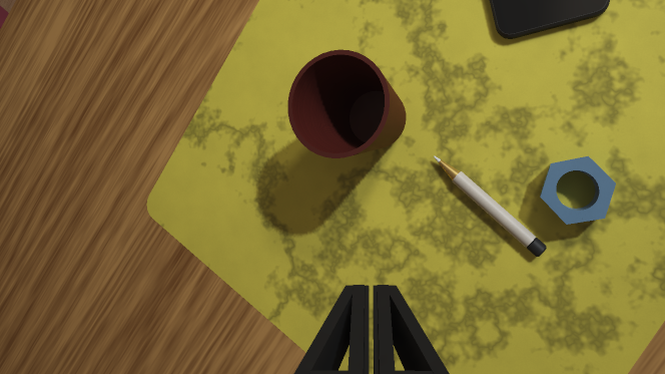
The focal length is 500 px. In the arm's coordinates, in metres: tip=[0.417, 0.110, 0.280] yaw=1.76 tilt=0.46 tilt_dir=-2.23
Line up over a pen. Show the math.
Pen: at (494, 210)
Spot straight below the gripper: (477, 219)
Error right in the image ≈ 0.012 m
Error up in the image ≈ 0.008 m
Image right, in the arm's axes = (cos(yaw), sin(yaw)) = (cos(1.76), sin(1.76)) = (-0.188, 0.982)
Image up, in the arm's axes = (-sin(yaw), cos(yaw)) = (-0.982, -0.188)
Move = error right × image right + error up × image up = 0.012 × (-0.188, 0.982) + 0.008 × (-0.982, -0.188) = (-0.010, 0.010) m
Goal = tip + move = (0.417, 0.110) + (-0.010, 0.010) = (0.407, 0.120) m
Distance to move = √((-0.010)² + 0.010²) = 0.014 m
Lined up before the move (within 0.02 m)? 0.014 < 0.02, so yes
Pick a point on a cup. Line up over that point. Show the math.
Cup: at (344, 105)
Spot straight below the gripper: (477, 219)
Error right in the image ≈ -0.093 m
Error up in the image ≈ 0.082 m
Image right, in the arm's axes = (cos(yaw), sin(yaw)) = (cos(1.76), sin(1.76)) = (-0.188, 0.982)
Image up, in the arm's axes = (-sin(yaw), cos(yaw)) = (-0.982, -0.188)
Move = error right × image right + error up × image up = -0.093 × (-0.188, 0.982) + 0.082 × (-0.982, -0.188) = (-0.063, -0.107) m
Goal = tip + move = (0.417, 0.110) + (-0.063, -0.107) = (0.354, 0.003) m
Distance to move = √((-0.063)² + (-0.107)²) = 0.124 m
Lined up before the move (within 0.02 m)? 0.124 ≥ 0.02, so no
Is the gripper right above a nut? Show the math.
Nut: at (600, 191)
Spot straight below the gripper: (477, 219)
Error right in the image ≈ 0.075 m
Error up in the image ≈ 0.021 m
Image right, in the arm's axes = (cos(yaw), sin(yaw)) = (cos(1.76), sin(1.76)) = (-0.188, 0.982)
Image up, in the arm's axes = (-sin(yaw), cos(yaw)) = (-0.982, -0.188)
Move = error right × image right + error up × image up = 0.075 × (-0.188, 0.982) + 0.021 × (-0.982, -0.188) = (-0.035, 0.070) m
Goal = tip + move = (0.417, 0.110) + (-0.035, 0.070) = (0.382, 0.180) m
Distance to move = √((-0.035)² + 0.070²) = 0.078 m
Lined up (within 0.02 m)? 0.078 ≥ 0.02, so no
